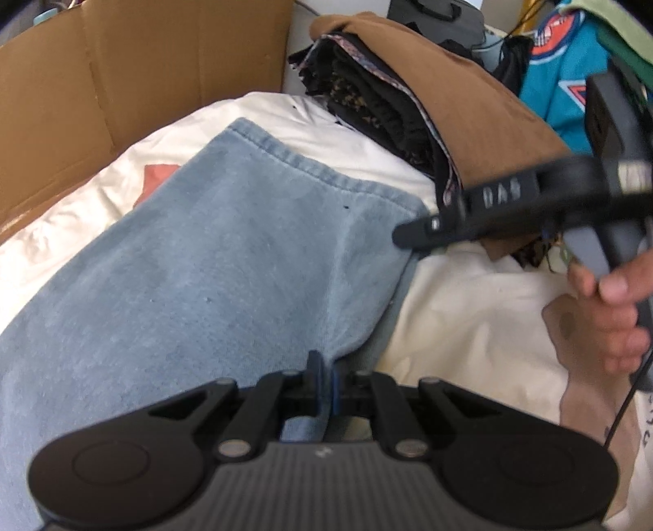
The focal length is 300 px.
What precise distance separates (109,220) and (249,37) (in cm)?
25.2

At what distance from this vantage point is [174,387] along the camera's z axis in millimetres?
136

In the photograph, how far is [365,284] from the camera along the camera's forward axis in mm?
186

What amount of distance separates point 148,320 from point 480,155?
258 mm

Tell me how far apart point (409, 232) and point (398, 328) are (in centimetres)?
6.4

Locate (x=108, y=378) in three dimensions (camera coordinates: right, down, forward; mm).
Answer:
(-121, 56, 128)

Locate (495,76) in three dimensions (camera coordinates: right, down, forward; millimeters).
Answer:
(247, -294, 317)

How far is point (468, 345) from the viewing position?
17.1cm

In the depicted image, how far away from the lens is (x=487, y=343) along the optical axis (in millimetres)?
172

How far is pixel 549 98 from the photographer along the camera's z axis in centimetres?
26.1

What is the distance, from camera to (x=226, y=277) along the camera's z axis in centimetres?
17.5

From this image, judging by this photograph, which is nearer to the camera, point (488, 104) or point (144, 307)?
point (144, 307)

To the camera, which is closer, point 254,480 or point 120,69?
point 254,480

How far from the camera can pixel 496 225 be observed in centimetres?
14.7

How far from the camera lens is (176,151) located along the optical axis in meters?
0.249

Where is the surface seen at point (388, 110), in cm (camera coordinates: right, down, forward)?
(5.5, -14.9, 23.6)

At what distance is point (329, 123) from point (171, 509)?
1.109ft

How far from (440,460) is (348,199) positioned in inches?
7.81

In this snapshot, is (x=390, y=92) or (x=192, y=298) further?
(x=390, y=92)

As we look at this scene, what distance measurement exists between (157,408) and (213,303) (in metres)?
0.096

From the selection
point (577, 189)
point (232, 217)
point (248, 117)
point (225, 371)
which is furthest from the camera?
point (248, 117)

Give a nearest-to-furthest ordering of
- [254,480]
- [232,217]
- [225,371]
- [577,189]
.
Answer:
[254,480], [577,189], [225,371], [232,217]

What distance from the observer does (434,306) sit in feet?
0.615
